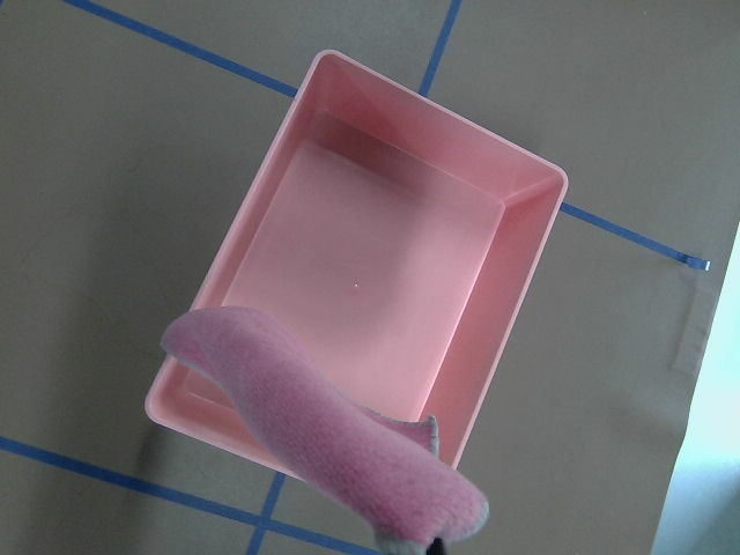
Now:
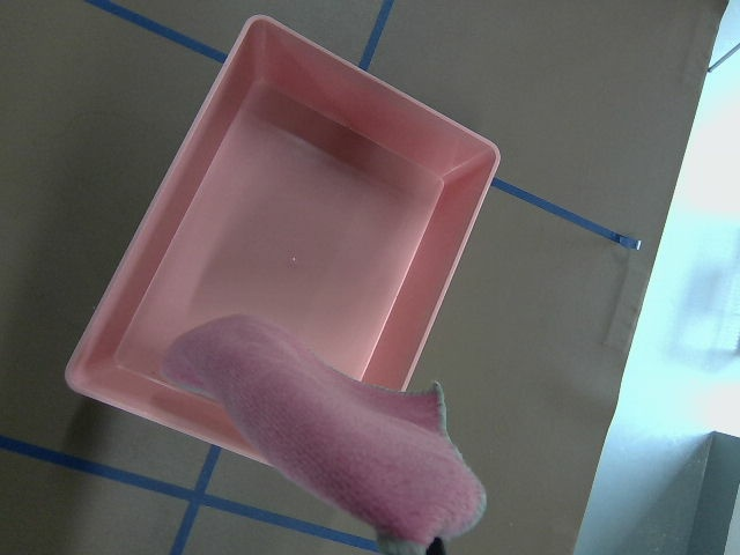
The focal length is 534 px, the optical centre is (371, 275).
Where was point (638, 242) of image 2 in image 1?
[707, 262]
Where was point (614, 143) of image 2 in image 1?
[678, 162]
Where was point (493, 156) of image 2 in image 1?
[560, 182]
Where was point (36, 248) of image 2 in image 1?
[110, 277]
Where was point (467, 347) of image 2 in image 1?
[530, 372]
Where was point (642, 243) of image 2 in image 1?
[710, 263]
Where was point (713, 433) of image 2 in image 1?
out of view
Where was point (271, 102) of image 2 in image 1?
[332, 130]
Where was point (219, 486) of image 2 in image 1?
[284, 512]
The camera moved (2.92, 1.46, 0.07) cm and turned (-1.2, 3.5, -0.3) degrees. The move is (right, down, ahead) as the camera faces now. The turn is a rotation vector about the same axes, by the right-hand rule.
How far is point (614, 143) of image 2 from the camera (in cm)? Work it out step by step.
Same point in image 1: (678, 162)
Lens distortion: small
Corrected for the turn = (678, 162) rotated by (1.2, -3.5, 0.3) degrees = (638, 156)
Shift in x = 638 - 614 = 24 px
Pixels from centre = 638 - 371 = 267 px
Depth = (focal length × move right - pixels from centre × move ahead) / shift = (534 × 2.92 - 267 × 0.07) / 24 = (1559.28 - 18.69) / 24 = 1540.59 / 24 = 64.2 cm
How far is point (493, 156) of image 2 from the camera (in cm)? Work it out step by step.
Same point in image 1: (560, 182)
Lens distortion: small
Corrected for the turn = (560, 182) rotated by (1.2, -3.5, 0.3) degrees = (525, 173)
Shift in x = 525 - 493 = 32 px
Pixels from centre = 525 - 371 = 154 px
Depth = (focal length × move right - pixels from centre × move ahead) / shift = (534 × 2.92 - 154 × 0.07) / 32 = (1559.28 - 10.78) / 32 = 1548.5 / 32 = 48.4 cm
